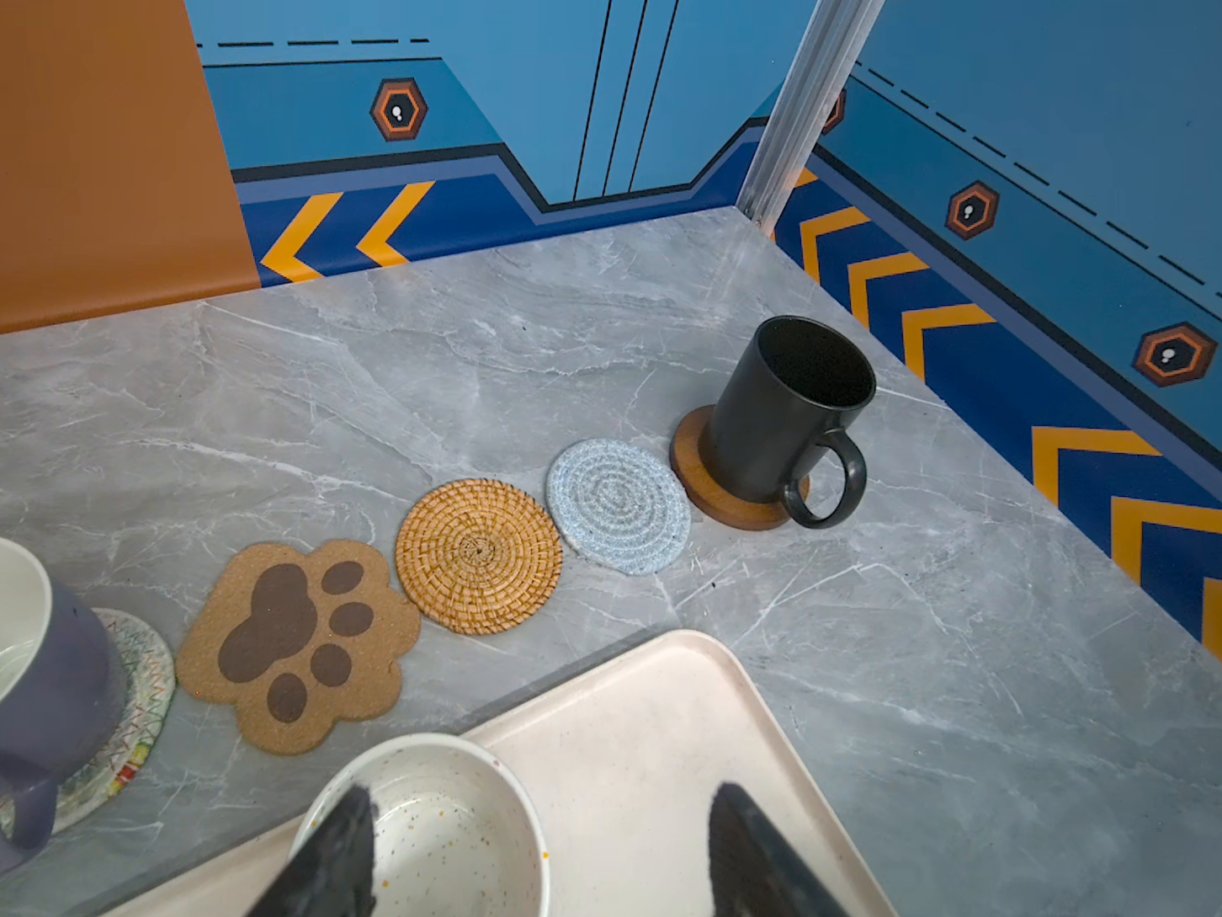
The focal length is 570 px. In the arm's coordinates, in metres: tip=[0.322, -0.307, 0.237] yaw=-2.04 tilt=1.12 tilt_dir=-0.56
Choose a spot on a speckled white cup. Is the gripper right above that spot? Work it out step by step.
Speckled white cup: at (460, 868)
Going straight down, the gripper lands at: (458, 911)
Error right in the image ≈ 0.000 m
Error up in the image ≈ 0.016 m
Image right, in the arm's axes = (cos(yaw), sin(yaw)) = (cos(-2.04), sin(-2.04)) = (-0.452, -0.892)
Image up, in the arm's axes = (-sin(yaw), cos(yaw)) = (0.892, -0.452)
Move = error right * image right + error up * image up = 0.000 * (-0.452, -0.892) + 0.016 * (0.892, -0.452) = (0.014, -0.007) m
Target = tip + move = (0.322, -0.307) + (0.014, -0.007) = (0.336, -0.314) m
Distance to move = sqrt(0.014^2 + (-0.007)^2) = 0.016 m
Lined up (within 0.02 m)? 0.016 < 0.02, so yes
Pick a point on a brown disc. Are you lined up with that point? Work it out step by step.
Brown disc: at (477, 541)
Going straight down, the gripper lands at: (458, 911)
Error right in the image ≈ -0.003 m
Error up in the image ≈ 0.187 m
Image right, in the arm's axes = (cos(yaw), sin(yaw)) = (cos(-2.04), sin(-2.04)) = (-0.452, -0.892)
Image up, in the arm's axes = (-sin(yaw), cos(yaw)) = (0.892, -0.452)
Move = error right * image right + error up * image up = -0.003 * (-0.452, -0.892) + 0.187 * (0.892, -0.452) = (0.168, -0.082) m
Target = tip + move = (0.322, -0.307) + (0.168, -0.082) = (0.490, -0.389) m
Distance to move = sqrt(0.168^2 + (-0.082)^2) = 0.187 m
Lined up (within 0.02 m)? 0.187 >= 0.02, so no
